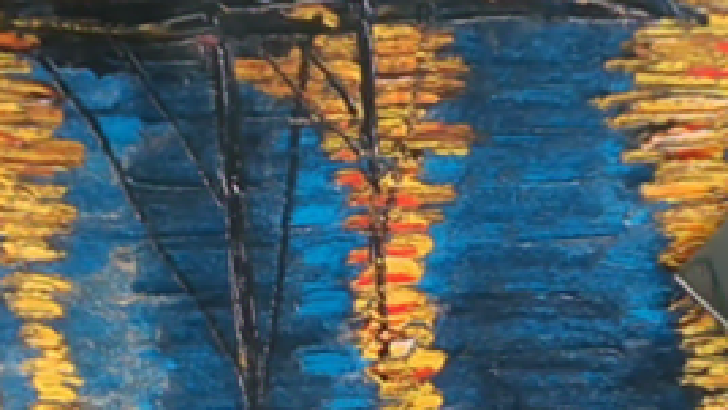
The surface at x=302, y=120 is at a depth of 17 inches.
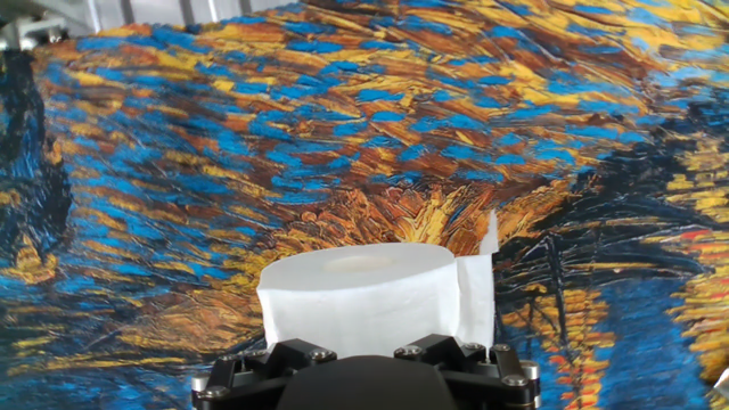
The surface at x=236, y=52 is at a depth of 14 inches.
